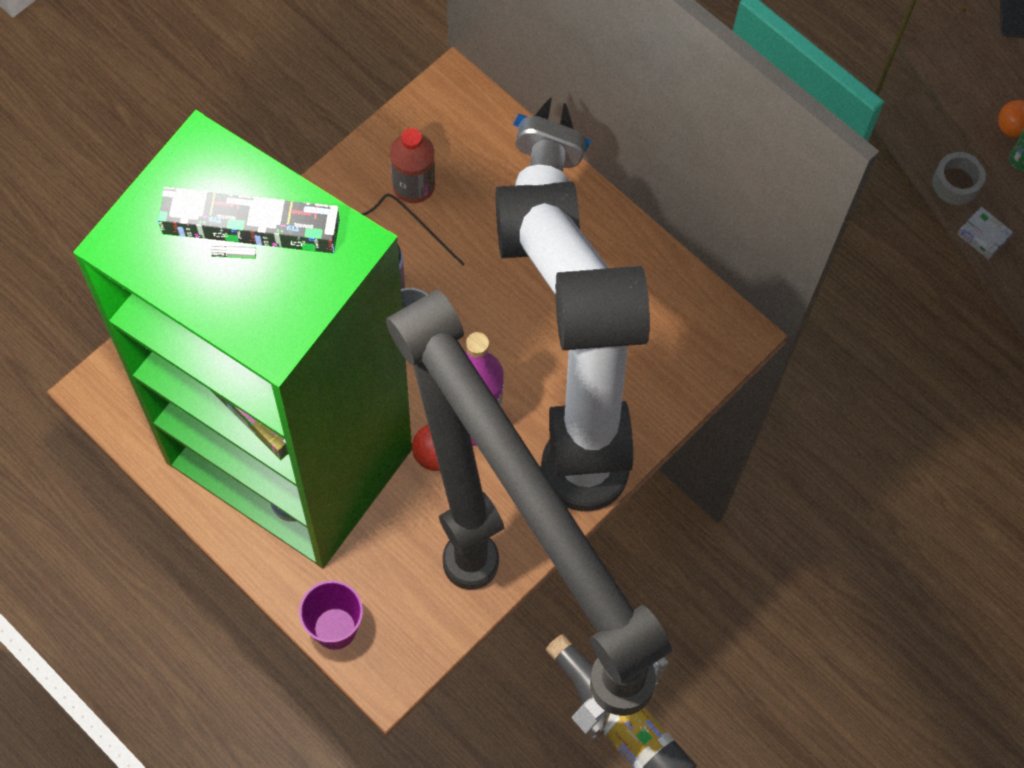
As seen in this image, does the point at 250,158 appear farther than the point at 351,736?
No

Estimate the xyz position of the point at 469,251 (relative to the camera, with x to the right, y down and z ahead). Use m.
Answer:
(-0.066, -0.206, 2.875)

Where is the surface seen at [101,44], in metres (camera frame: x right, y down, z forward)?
(-0.900, -0.745, 4.054)

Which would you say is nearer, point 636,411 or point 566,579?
point 566,579

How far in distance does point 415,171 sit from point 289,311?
795mm

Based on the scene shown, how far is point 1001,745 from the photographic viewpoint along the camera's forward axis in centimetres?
352.2

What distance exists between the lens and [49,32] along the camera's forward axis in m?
4.062

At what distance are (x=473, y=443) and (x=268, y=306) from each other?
738 millimetres

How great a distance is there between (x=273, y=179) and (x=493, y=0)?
0.787m

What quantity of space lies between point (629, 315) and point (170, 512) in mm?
809

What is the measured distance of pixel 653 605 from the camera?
360.8 cm

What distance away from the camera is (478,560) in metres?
2.597

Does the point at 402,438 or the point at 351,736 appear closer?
the point at 402,438

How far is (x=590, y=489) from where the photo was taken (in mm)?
2696

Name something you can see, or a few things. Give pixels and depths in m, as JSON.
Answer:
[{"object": "bottle", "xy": [412, 166], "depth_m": 2.803}]

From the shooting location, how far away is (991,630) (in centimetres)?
360.6

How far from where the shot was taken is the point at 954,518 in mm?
3691

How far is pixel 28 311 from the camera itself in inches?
149.96
